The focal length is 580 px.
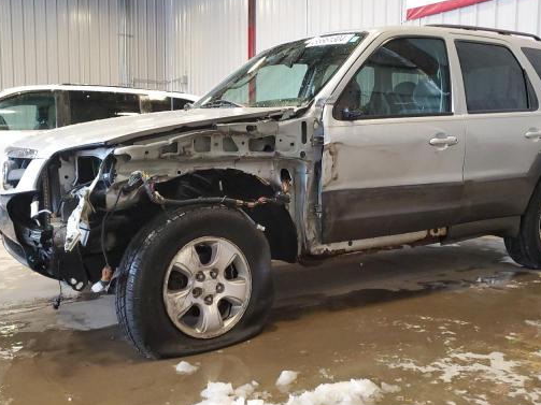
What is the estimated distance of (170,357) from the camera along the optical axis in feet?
9.35

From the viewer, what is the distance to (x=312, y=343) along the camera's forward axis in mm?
3094

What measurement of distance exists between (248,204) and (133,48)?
12.7 m

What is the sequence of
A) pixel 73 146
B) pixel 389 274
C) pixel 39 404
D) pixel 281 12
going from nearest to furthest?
pixel 39 404, pixel 73 146, pixel 389 274, pixel 281 12

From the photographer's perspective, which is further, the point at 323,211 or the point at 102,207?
the point at 323,211

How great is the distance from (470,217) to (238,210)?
73.8 inches

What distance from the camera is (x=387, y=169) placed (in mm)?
3512

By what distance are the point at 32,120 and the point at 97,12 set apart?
744 centimetres

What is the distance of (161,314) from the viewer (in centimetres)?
278

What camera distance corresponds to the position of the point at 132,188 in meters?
2.75

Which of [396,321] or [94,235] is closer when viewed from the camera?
[94,235]

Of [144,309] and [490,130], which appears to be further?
[490,130]

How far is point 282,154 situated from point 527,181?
7.02ft

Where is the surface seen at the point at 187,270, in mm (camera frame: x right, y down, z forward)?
(-412, 338, 2867)

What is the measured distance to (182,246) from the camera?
284cm

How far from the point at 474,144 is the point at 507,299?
3.57 ft

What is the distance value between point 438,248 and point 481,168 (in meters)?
1.91

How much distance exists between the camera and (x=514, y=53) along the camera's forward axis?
173 inches

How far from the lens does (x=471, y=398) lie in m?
2.42

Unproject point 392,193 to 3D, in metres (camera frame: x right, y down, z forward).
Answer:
(0.75, -0.05, 3.55)

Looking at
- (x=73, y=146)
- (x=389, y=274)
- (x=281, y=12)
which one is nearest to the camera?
(x=73, y=146)

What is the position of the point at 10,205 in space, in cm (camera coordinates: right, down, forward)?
(-134, 2, 299)

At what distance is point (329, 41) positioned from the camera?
3830 mm
